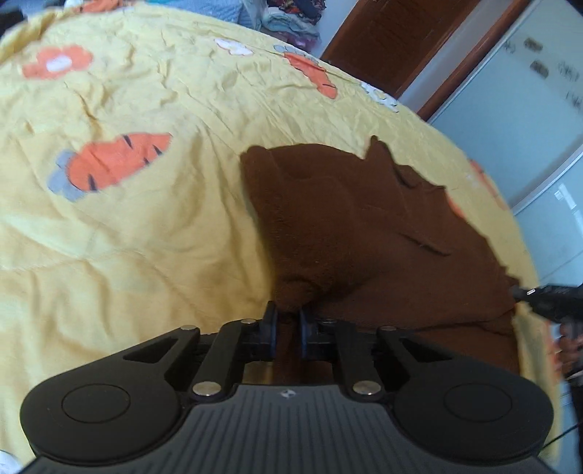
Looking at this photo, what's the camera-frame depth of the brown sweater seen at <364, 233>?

It's 0.216 m away.

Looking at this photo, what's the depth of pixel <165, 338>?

It's 0.084 m away.

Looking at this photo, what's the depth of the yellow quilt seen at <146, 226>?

It's 0.148 m away.

